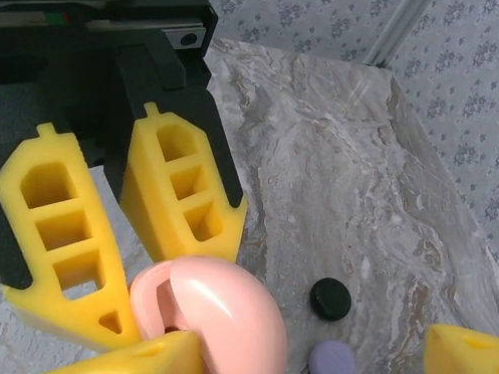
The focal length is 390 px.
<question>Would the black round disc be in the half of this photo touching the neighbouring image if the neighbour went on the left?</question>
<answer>no</answer>
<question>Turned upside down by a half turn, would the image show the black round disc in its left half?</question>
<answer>yes</answer>
